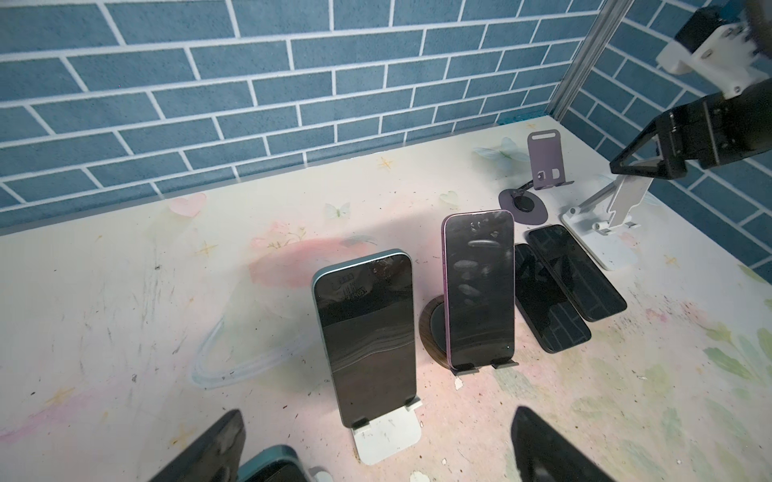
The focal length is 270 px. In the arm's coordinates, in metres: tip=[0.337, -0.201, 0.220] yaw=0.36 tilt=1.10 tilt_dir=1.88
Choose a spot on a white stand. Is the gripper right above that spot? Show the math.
White stand: at (386, 436)
Spot straight below the gripper: (357, 448)
Offset right in the picture ≈ 0.028 m
Offset up in the picture ≈ 0.010 m
Picture right, in the arm's axes = (cos(yaw), sin(yaw)) = (cos(0.36), sin(0.36)) = (0.936, 0.352)
Picture up, in the arm's axes = (-sin(yaw), cos(yaw)) = (-0.352, 0.936)
Move = offset right × picture right + offset up × picture up = 0.028 × (0.936, 0.352) + 0.010 × (-0.352, 0.936) = (0.023, 0.019) m
Target = tip + move = (0.337, -0.201) + (0.023, 0.019) = (0.360, -0.182) m
Length of the move = √(0.023² + 0.019²) = 0.030 m
Lined up (within 0.02 m)? 0.030 ≥ 0.02, so no
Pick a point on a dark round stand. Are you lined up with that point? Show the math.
Dark round stand: at (432, 329)
Spot straight below the gripper: (357, 448)
Offset right in the picture ≈ 0.085 m
Offset up in the picture ≈ 0.109 m
Picture right, in the arm's axes = (cos(yaw), sin(yaw)) = (cos(0.36), sin(0.36)) = (0.936, 0.352)
Picture up, in the arm's axes = (-sin(yaw), cos(yaw)) = (-0.352, 0.936)
Move = offset right × picture right + offset up × picture up = 0.085 × (0.936, 0.352) + 0.109 × (-0.352, 0.936) = (0.041, 0.132) m
Target = tip + move = (0.337, -0.201) + (0.041, 0.132) = (0.378, -0.069) m
Length of the move = √(0.041² + 0.132²) = 0.138 m
Lined up (within 0.02 m)? 0.138 ≥ 0.02, so no
